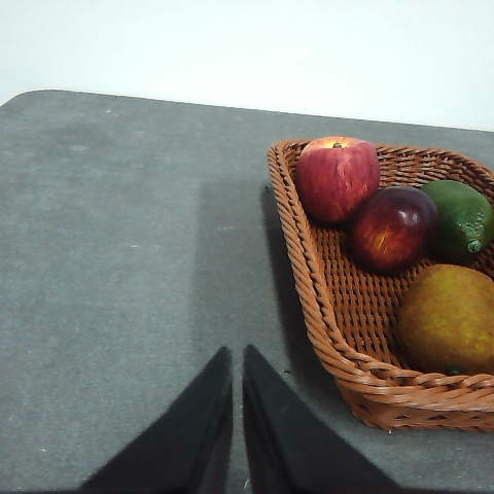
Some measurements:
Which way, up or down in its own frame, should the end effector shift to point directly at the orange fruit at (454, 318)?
down
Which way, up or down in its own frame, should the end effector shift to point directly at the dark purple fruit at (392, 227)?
down
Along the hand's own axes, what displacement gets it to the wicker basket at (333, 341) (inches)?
1.7 right, 1.8 down and 3.2 forward
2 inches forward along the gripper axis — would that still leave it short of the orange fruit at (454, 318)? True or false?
true
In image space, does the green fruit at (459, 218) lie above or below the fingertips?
above
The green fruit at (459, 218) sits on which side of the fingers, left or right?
right
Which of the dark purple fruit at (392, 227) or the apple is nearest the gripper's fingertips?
dark purple fruit
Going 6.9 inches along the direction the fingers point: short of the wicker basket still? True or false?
false
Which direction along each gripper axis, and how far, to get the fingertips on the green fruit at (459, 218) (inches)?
6.4 right, 1.2 down and 8.9 forward
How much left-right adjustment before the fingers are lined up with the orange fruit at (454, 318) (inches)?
4.5 right
